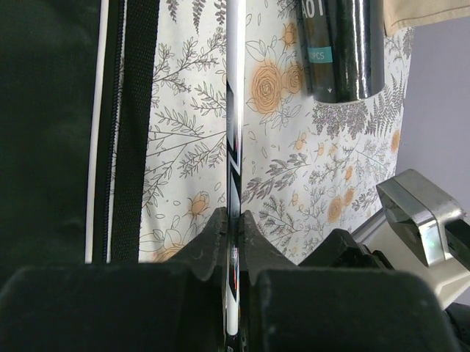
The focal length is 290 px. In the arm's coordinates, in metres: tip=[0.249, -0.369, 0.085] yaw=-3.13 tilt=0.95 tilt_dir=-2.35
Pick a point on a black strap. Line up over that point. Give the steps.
Black strap: at (142, 11)
Where the gripper would land: (160, 187)
Gap right in the picture ≈ -0.007 m
Gap up in the picture ≈ 0.108 m
Picture right, in the arm's axes = (cos(yaw), sin(yaw)) = (cos(-3.13), sin(-3.13)) = (-1.000, -0.012)
Picture up, in the arm's axes = (-sin(yaw), cos(yaw)) = (0.012, -1.000)
Move = gap right · picture right + gap up · picture up = -0.007 · (-1.000, -0.012) + 0.108 · (0.012, -1.000) = (0.008, -0.108) m
New position = tip + move = (0.249, -0.369) + (0.008, -0.108) = (0.257, -0.477) m
Distance to move = √(0.008² + (-0.108)²) = 0.108 m
Lined up before moving (within 0.02 m)? 0.108 ≥ 0.02, so no
